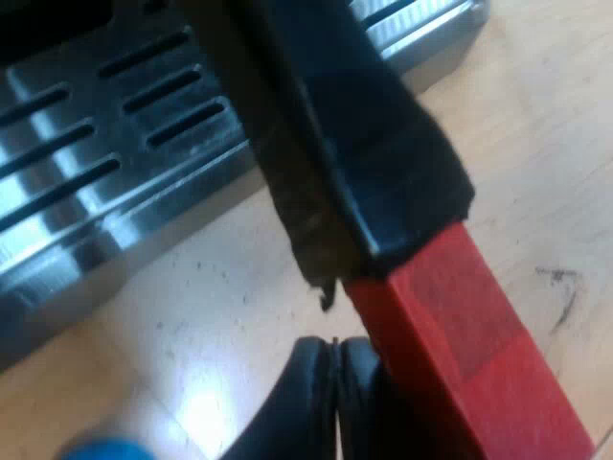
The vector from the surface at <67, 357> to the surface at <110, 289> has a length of 0.034 m.
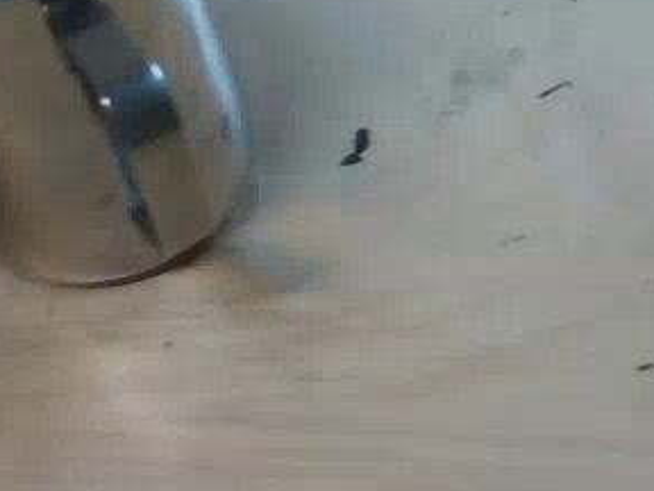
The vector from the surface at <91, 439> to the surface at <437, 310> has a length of 0.087 m.
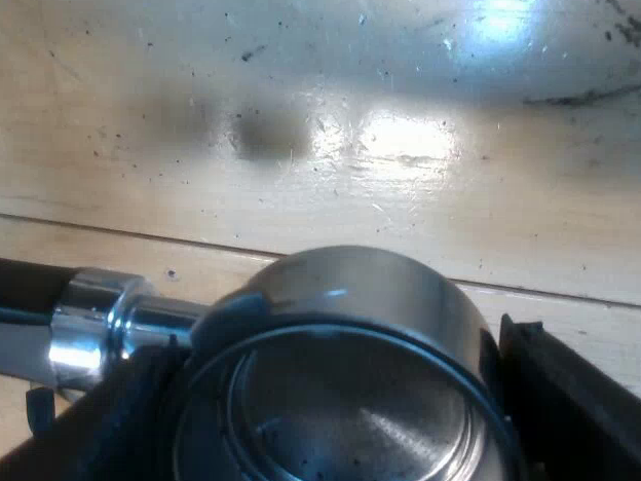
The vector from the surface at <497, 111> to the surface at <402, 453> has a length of 0.128 m.
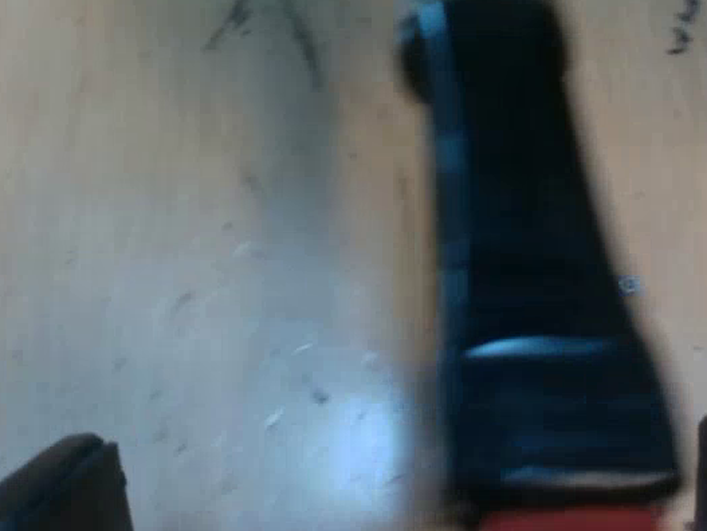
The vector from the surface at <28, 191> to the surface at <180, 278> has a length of 0.056 m.
